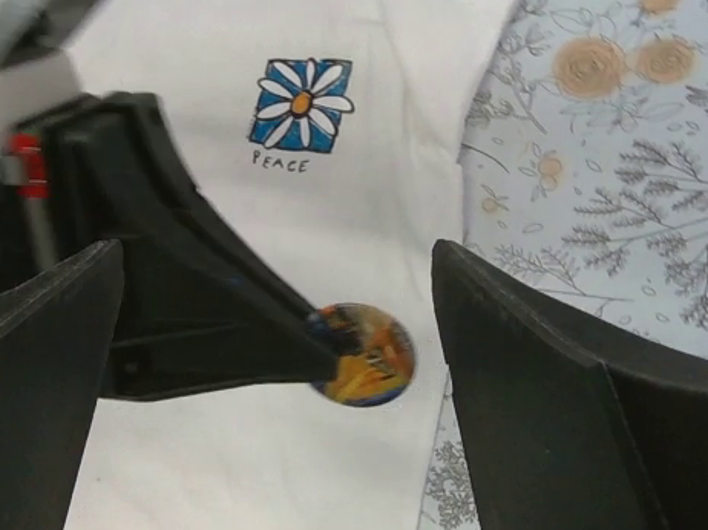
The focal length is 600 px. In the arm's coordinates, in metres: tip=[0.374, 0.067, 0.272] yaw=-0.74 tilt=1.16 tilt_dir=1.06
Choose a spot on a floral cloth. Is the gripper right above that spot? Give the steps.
Floral cloth: at (619, 140)
Going straight down, the gripper lands at: (473, 294)
Offset right in the image ≈ 0.091 m
Offset up in the image ≈ 0.087 m
Image right, in the arm's axes = (cos(yaw), sin(yaw)) = (cos(-0.74), sin(-0.74)) = (0.738, -0.674)
Image up, in the arm's axes = (-sin(yaw), cos(yaw)) = (0.674, 0.738)
Move = offset right × image right + offset up × image up = 0.091 × (0.738, -0.674) + 0.087 × (0.674, 0.738) = (0.126, 0.003) m
Target = tip + move = (0.374, 0.067) + (0.126, 0.003) = (0.500, 0.070) m
Distance to move = √(0.126² + 0.003²) = 0.126 m
Lined up (within 0.02 m)? 0.126 ≥ 0.02, so no
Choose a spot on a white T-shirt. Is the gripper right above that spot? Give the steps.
White T-shirt: at (308, 16)
Going straight down, the gripper lands at: (473, 294)
Offset right in the image ≈ -0.106 m
Offset up in the image ≈ 0.213 m
Image right, in the arm's axes = (cos(yaw), sin(yaw)) = (cos(-0.74), sin(-0.74)) = (0.738, -0.674)
Image up, in the arm's axes = (-sin(yaw), cos(yaw)) = (0.674, 0.738)
Move = offset right × image right + offset up × image up = -0.106 × (0.738, -0.674) + 0.213 × (0.674, 0.738) = (0.065, 0.229) m
Target = tip + move = (0.374, 0.067) + (0.065, 0.229) = (0.439, 0.296) m
Distance to move = √(0.065² + 0.229²) = 0.238 m
Lined up (within 0.02 m)? 0.238 ≥ 0.02, so no
